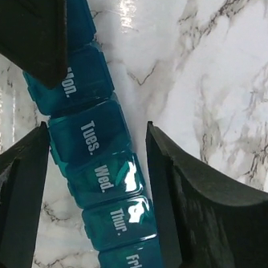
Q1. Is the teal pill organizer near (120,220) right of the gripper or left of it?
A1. My answer: right.

